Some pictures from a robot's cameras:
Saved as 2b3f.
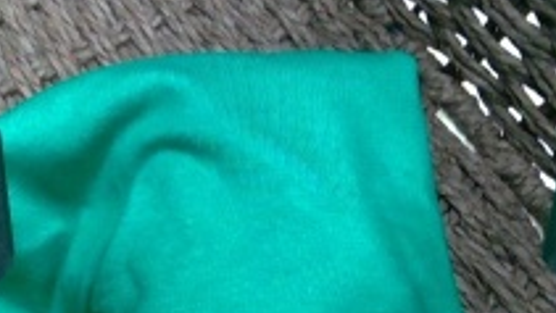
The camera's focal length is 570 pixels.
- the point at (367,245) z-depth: 113 mm
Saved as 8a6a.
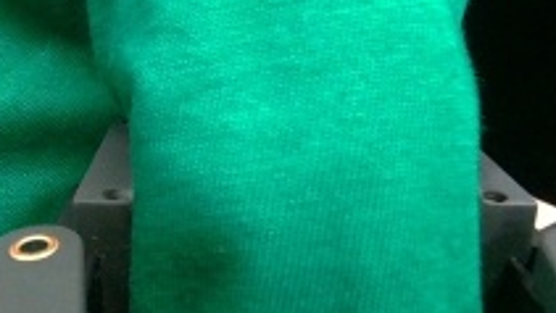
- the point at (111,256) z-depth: 75 mm
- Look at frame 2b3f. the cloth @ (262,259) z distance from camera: 108 mm
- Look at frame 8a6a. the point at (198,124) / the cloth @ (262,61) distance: 10 mm
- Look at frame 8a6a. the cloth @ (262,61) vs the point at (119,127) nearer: the cloth @ (262,61)
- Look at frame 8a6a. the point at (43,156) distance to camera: 92 mm
